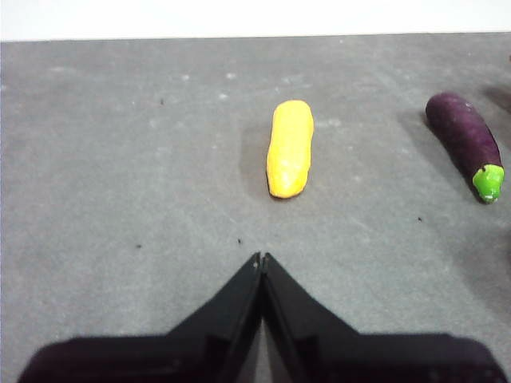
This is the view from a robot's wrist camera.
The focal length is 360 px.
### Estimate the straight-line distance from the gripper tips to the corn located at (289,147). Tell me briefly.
Something like 190mm.

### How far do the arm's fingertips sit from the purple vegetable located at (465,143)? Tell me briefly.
Around 293mm, I'd say.

